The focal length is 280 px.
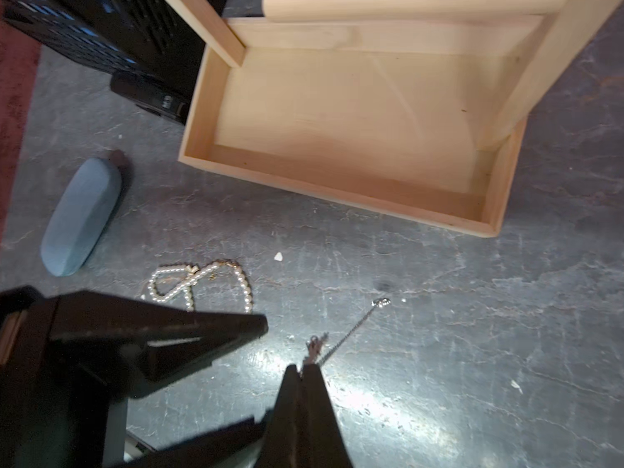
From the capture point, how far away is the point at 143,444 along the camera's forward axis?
1.090 feet

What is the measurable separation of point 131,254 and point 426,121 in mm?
373

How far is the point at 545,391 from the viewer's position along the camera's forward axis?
219mm

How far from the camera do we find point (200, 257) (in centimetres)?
32.2

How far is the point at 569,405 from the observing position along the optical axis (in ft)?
0.703

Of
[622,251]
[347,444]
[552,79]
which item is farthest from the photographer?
[347,444]

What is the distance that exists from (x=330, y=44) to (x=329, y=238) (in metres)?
0.182

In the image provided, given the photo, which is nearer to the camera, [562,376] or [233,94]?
[562,376]

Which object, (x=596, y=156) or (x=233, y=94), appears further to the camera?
(x=233, y=94)

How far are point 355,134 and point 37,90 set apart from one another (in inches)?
21.88

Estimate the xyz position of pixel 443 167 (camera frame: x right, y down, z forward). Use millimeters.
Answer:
(114, -55, 245)

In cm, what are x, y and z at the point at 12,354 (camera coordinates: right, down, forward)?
(-10.1, 3.8, 9.1)

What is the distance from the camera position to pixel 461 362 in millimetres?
237

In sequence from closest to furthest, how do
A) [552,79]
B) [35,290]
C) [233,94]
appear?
1. [35,290]
2. [552,79]
3. [233,94]

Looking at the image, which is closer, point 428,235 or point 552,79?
point 552,79

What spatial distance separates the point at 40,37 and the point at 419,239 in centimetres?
52.2

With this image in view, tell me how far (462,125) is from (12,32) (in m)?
0.732

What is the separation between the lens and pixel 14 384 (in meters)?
0.085

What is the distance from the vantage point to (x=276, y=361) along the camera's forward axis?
0.286 metres

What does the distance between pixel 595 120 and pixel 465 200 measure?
0.343 feet

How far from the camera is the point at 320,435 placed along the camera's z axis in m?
0.067

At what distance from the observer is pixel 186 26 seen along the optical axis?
0.980 feet

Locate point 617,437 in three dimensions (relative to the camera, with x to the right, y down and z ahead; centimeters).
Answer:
(21.1, 13.1, 20.6)
